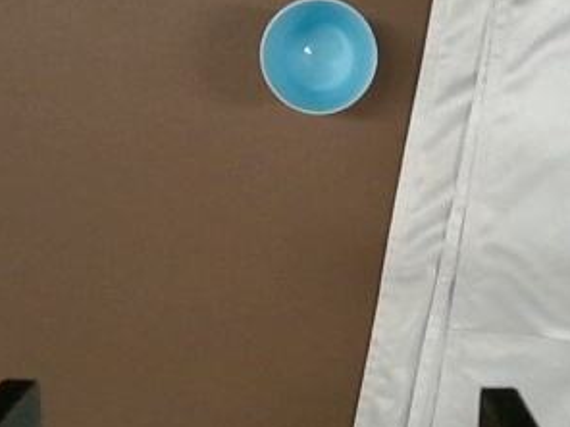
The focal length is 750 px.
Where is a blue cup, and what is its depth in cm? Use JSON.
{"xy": [316, 49], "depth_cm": 56.7}
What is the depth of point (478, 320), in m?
0.58
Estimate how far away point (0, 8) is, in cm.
57.2
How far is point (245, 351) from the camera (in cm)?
59.2
